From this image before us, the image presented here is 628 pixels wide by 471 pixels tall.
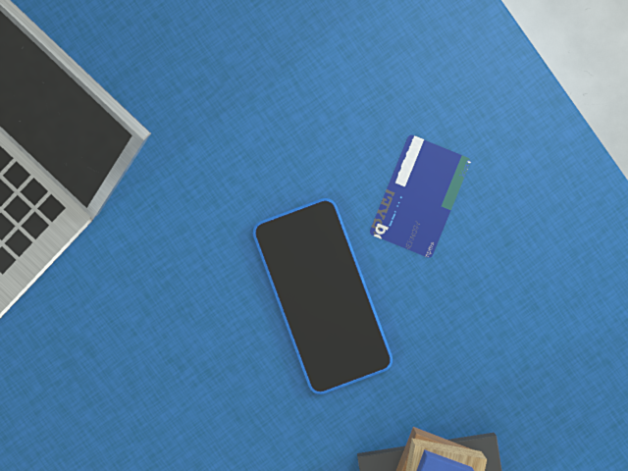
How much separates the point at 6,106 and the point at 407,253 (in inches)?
13.28

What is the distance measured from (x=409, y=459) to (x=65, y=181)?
0.35m

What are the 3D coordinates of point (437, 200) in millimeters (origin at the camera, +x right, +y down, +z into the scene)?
(98, -28, 1722)

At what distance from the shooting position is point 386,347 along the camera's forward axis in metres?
1.72

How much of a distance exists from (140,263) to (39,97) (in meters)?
0.18

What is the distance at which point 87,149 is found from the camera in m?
1.62

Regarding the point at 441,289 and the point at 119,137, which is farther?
the point at 441,289

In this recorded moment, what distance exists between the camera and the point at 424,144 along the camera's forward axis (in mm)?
1721

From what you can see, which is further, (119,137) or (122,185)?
(122,185)

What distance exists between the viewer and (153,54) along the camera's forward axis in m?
1.72

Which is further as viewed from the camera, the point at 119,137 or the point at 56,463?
the point at 56,463

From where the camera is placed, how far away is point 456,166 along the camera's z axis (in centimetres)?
172.1

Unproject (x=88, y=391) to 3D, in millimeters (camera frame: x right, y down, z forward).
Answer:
(-180, 124, 1724)

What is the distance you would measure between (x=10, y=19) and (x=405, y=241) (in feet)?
1.23

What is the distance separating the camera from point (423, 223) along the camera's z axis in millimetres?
1722

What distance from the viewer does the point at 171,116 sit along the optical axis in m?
1.72

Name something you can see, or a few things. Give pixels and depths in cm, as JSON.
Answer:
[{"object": "phone", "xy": [322, 295], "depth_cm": 171.5}]

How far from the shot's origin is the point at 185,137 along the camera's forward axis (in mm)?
1722
